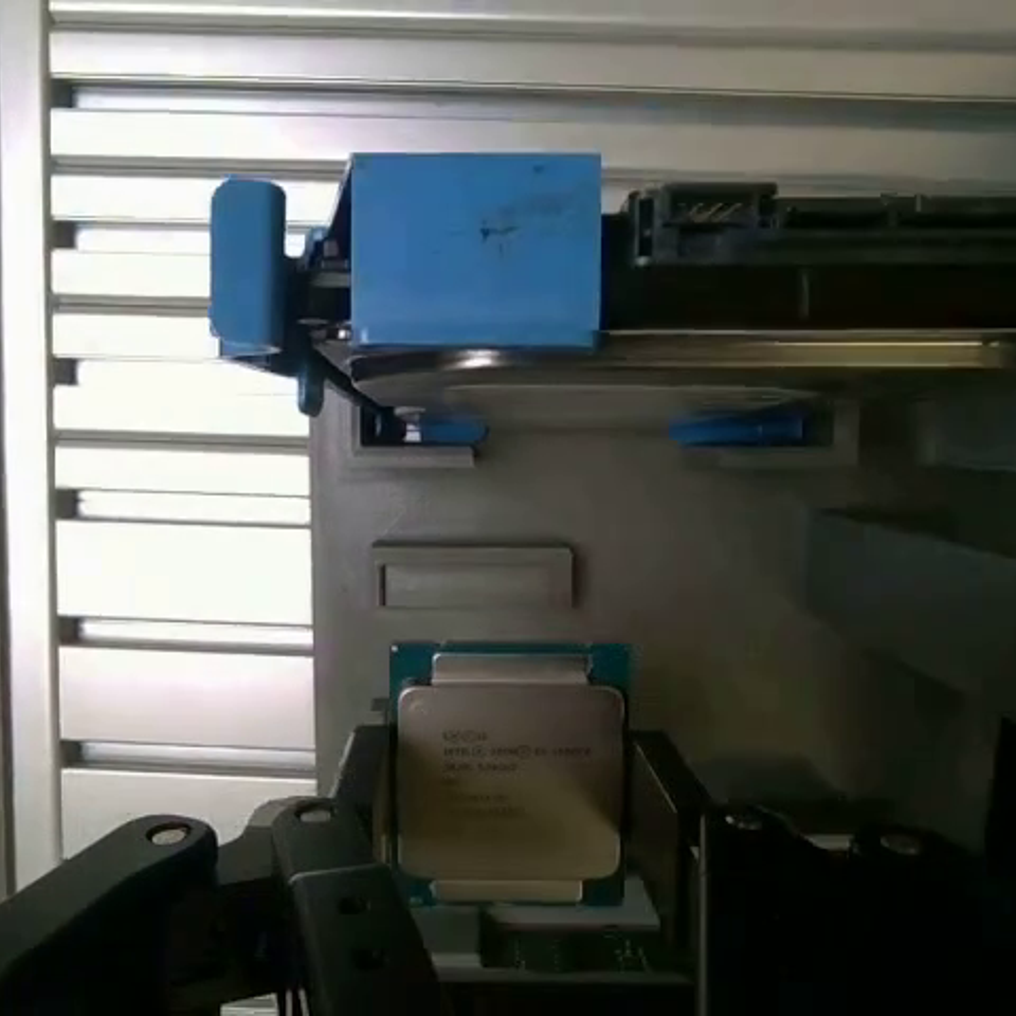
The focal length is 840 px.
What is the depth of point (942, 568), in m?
0.168
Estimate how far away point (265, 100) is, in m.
0.240
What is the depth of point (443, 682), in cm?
14.4
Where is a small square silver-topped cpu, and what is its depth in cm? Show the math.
Position in the image: (509, 773)
Opposite edges: (510, 682), (510, 881)
Apparent size = 881 - 682 = 199 px
Physical size: about 3.4 cm
Depth = focal length * physical size / apparent size = 840 * 3.4 / 199 = 14.4 cm
